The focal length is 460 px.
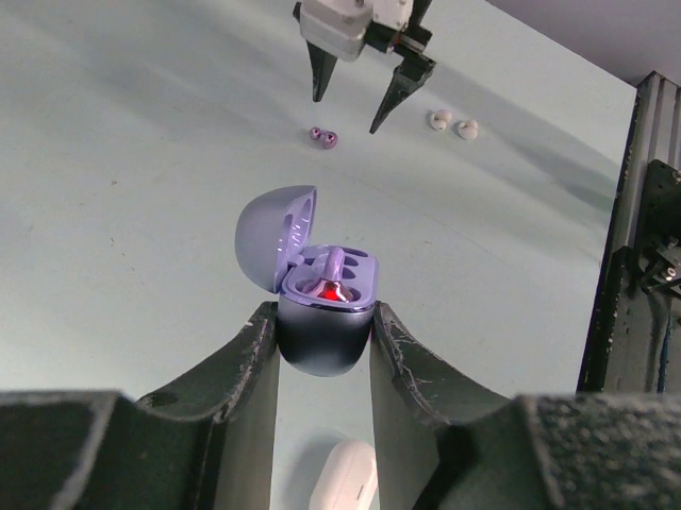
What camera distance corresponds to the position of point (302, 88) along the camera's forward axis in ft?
1.682

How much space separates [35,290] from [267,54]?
13.71 inches

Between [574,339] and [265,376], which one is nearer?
[265,376]

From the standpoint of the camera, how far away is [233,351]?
0.316 ft

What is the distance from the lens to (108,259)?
366mm

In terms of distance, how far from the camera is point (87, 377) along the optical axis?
0.323 meters

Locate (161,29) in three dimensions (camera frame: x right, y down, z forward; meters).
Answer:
(-0.198, -0.249, 0.499)

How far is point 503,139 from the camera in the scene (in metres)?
0.560

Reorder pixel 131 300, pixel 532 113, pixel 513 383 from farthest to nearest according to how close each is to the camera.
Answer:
pixel 532 113
pixel 513 383
pixel 131 300

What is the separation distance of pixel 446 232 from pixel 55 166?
1.209 ft

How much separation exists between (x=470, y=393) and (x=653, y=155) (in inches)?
27.29

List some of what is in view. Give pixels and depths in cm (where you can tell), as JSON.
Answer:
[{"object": "purple charging case", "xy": [327, 349]}, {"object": "white case", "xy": [348, 478], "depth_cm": 5.5}, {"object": "purple earbuds", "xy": [324, 135], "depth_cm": 48.1}]

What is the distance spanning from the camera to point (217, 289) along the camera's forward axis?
1.243 feet

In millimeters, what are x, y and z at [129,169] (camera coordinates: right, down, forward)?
(-191, -77, 409)

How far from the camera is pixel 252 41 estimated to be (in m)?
0.527

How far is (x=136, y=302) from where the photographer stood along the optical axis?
35.7 centimetres

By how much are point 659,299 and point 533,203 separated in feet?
0.550

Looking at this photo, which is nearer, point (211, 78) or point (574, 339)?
point (574, 339)
